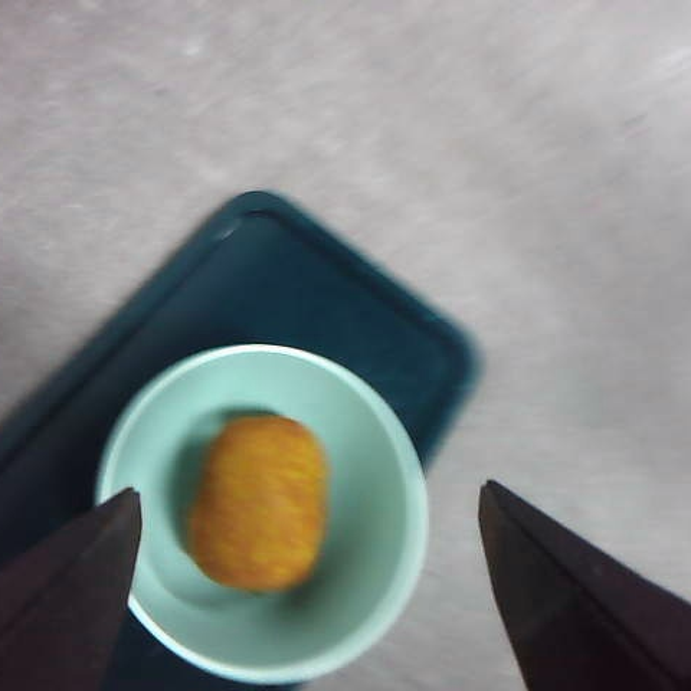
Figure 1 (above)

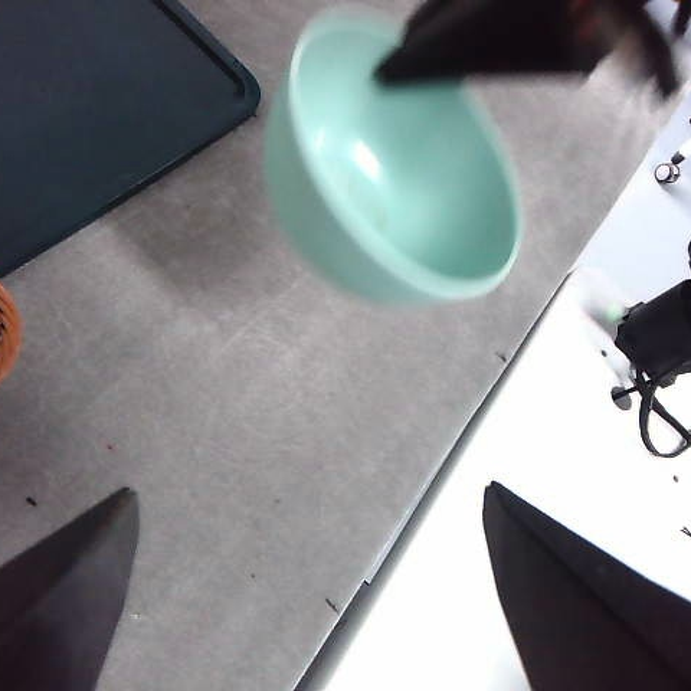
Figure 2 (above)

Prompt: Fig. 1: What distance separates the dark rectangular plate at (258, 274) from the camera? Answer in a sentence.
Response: It's 13.5 inches away.

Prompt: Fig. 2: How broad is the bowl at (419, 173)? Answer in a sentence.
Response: It's about 4.9 inches across.

